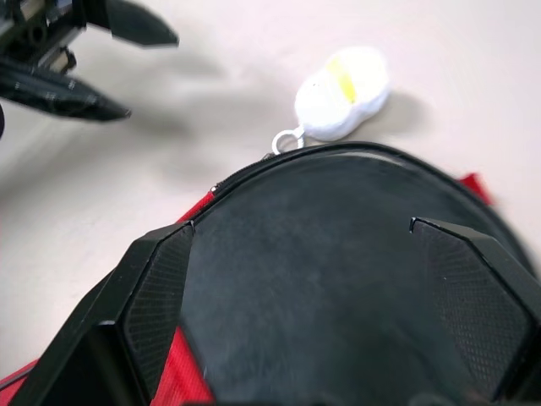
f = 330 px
The spot at (208, 174) to the spot at (104, 200), how far (metres)?
Close to 0.077m.

Checking: how far is the spot at (138, 326) from the spot at (496, 345) (metres)?
Estimated: 0.072m.

What is the depth separation between the spot at (138, 326) and the spot at (208, 174), the farther of the two (metres)?
By about 0.167m.

From where this photo was taken, how far away is the spot at (217, 184) (metres)?
0.224m, roughly.

